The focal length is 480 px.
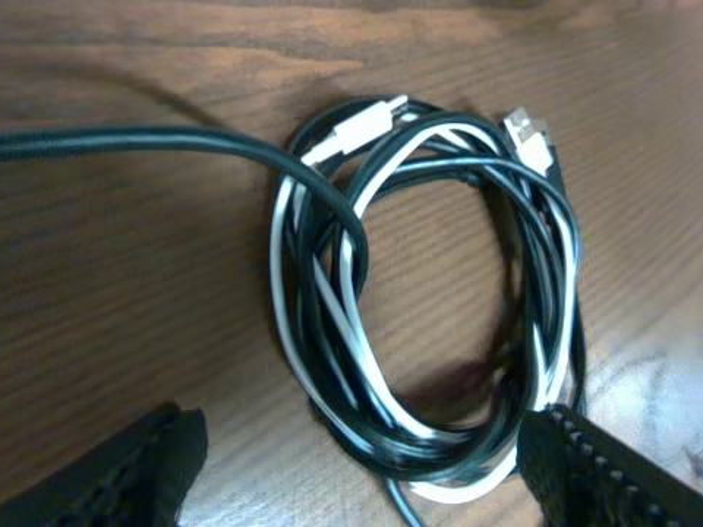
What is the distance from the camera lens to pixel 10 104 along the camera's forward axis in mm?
122

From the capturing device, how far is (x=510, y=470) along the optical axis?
6.34 inches

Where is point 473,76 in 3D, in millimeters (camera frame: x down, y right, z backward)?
(-84, 55, -212)

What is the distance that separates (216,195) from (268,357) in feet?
0.167

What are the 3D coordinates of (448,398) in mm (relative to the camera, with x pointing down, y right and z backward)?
(49, 35, -171)

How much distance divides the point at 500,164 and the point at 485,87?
0.062 meters

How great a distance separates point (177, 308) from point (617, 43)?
29.8 cm

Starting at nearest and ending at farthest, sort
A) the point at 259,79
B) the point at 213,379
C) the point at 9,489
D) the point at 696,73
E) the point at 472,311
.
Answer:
the point at 9,489, the point at 213,379, the point at 259,79, the point at 472,311, the point at 696,73

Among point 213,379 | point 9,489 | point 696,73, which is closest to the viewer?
point 9,489

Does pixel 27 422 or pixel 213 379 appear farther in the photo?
pixel 213 379

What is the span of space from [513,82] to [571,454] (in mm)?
192

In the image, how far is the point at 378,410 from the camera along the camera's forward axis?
0.135 m

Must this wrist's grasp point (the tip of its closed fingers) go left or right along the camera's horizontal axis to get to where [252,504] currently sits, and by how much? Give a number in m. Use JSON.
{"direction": "left", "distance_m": 0.029}

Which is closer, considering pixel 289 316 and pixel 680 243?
pixel 289 316

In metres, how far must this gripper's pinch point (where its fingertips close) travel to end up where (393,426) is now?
0.045

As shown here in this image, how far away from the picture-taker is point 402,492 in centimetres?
14.9

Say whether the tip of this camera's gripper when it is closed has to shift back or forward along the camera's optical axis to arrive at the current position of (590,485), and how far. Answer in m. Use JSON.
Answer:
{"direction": "back", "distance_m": 0.021}

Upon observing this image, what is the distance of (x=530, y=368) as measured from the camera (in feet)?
0.548

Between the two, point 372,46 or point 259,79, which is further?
point 372,46

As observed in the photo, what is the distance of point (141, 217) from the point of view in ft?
0.432

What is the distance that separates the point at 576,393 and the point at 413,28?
0.169 metres

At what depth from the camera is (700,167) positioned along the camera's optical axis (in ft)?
1.013

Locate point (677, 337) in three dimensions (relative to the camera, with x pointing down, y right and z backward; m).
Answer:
(0.041, 0.180, -0.256)

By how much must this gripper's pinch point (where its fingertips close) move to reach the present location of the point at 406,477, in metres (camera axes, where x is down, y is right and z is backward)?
(0.027, 0.014, -0.038)

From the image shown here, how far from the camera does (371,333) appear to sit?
0.161 metres

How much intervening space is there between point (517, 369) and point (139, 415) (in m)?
0.130

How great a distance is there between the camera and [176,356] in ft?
0.425
